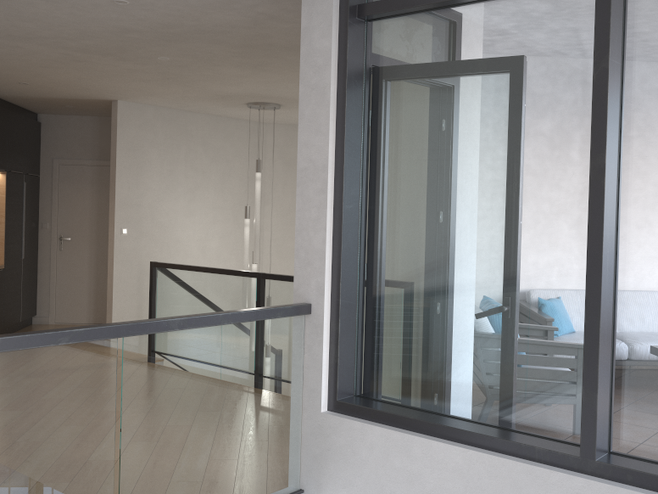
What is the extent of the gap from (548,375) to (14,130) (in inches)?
298

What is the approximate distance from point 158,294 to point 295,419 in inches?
167

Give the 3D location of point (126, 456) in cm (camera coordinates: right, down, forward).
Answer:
(-76, 78, 286)

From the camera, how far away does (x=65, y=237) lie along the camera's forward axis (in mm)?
9827

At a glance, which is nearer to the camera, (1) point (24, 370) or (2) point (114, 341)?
(1) point (24, 370)

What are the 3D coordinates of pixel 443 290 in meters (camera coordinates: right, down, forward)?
(0.50, 0.19, 3.28)

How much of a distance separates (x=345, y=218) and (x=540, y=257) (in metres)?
0.95

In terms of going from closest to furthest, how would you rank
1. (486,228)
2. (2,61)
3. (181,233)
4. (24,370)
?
(24,370) < (486,228) < (2,61) < (181,233)

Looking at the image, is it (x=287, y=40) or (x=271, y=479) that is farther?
(x=287, y=40)

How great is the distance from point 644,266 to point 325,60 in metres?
1.69

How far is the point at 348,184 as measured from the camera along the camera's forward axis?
3.51 metres

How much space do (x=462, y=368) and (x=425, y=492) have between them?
536 millimetres

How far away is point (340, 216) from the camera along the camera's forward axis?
350 centimetres

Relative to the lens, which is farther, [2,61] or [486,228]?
[2,61]

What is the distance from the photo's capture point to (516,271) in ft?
10.0

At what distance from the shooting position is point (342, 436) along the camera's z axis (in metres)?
3.45

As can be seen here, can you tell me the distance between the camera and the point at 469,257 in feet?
10.5

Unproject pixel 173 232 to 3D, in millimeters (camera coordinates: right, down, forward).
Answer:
(-1824, -166, 8891)

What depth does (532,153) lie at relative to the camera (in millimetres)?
3000

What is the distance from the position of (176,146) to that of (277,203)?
1696 millimetres

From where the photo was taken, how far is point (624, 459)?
274 centimetres

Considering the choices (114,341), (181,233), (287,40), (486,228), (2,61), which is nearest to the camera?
(114,341)

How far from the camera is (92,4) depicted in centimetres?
438
